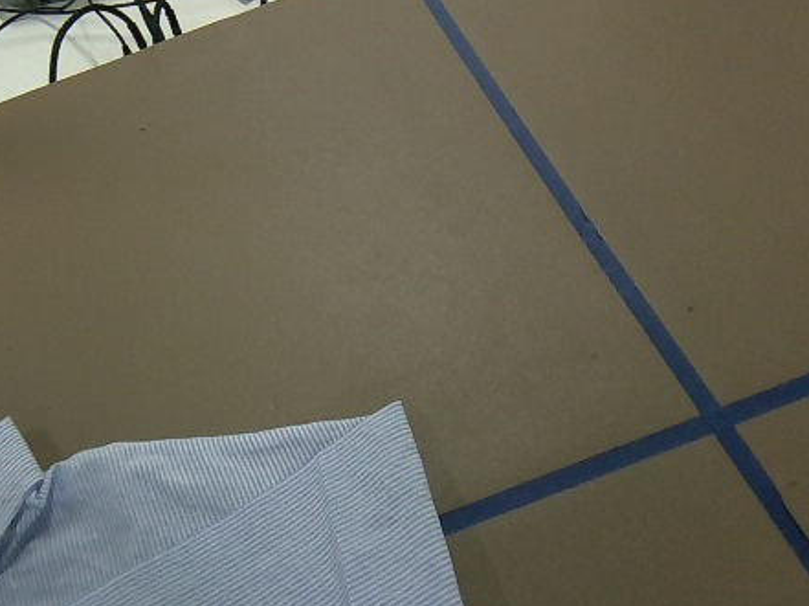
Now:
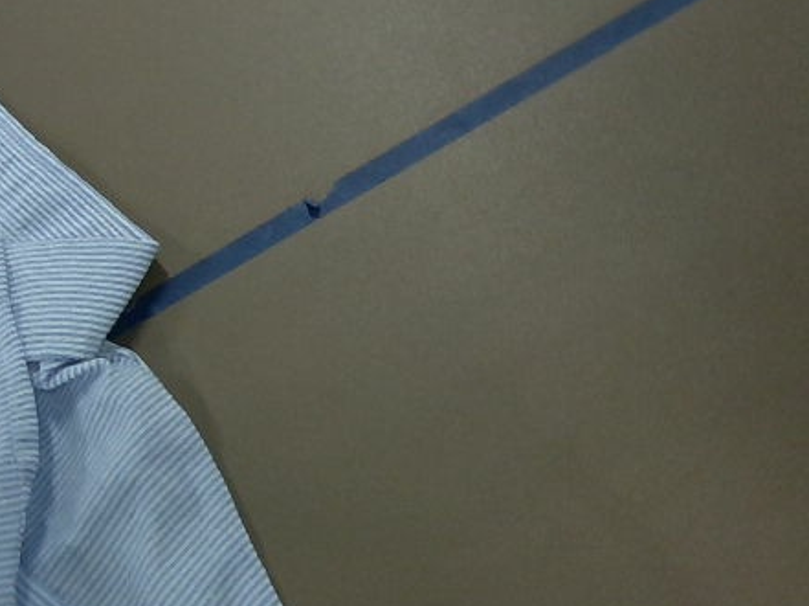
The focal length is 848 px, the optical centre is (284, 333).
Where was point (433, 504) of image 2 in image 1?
out of view
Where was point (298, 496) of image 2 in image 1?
out of view
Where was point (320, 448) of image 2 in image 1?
out of view
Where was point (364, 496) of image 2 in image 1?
out of view
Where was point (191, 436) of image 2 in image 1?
out of view
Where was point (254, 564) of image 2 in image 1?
out of view
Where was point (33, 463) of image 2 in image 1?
out of view
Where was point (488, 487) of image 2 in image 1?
out of view
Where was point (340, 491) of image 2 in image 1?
out of view
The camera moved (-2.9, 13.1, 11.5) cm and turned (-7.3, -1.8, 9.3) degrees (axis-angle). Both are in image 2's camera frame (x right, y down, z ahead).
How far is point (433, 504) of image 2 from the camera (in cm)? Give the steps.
In image 1: out of view, so can't triangulate
Depth ≈ 23.4 cm
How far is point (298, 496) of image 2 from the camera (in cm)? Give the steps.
In image 1: out of view, so can't triangulate
Depth ≈ 24.3 cm
